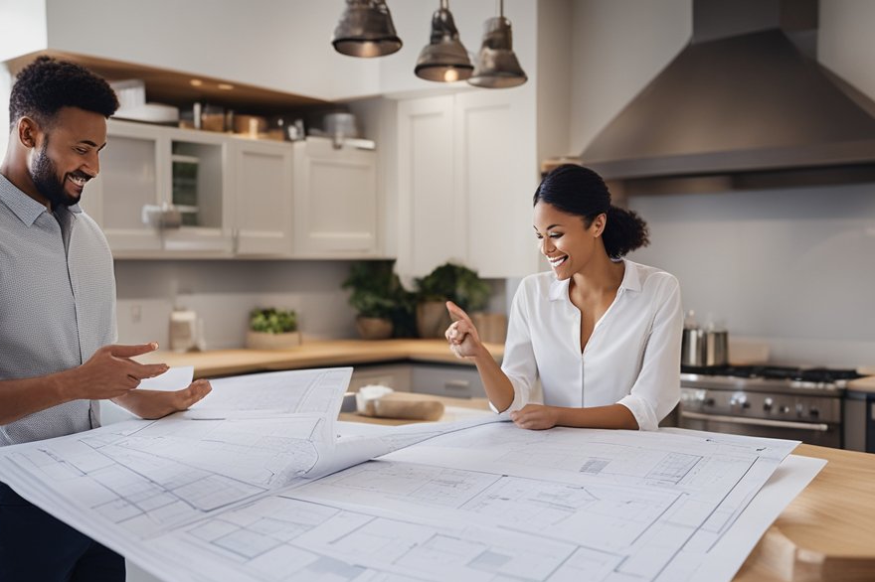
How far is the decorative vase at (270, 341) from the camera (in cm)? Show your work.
Endpoints: (245, 340), (301, 340)
Real size ~ 30.3 cm
Size in pixels = 301 - 245 = 56 px
Focal length ~ 940 px
Distance = focal length * real size / size in pixels = 940 * 30.3 / 56 = 508.6 cm
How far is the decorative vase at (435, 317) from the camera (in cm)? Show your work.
Endpoints: (433, 301), (433, 338)
Real size ~ 21.7 cm
Size in pixels = 338 - 301 = 37 px
Distance = focal length * real size / size in pixels = 940 * 21.7 / 37 = 551.3 cm
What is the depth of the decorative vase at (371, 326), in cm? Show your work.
Endpoints: (354, 326), (393, 329)
Real size ~ 22.5 cm
Size in pixels = sqrt((393 - 354)**2 + (329 - 326)**2) = 39 px
Distance = focal length * real size / size in pixels = 940 * 22.5 / 39 = 542.3 cm
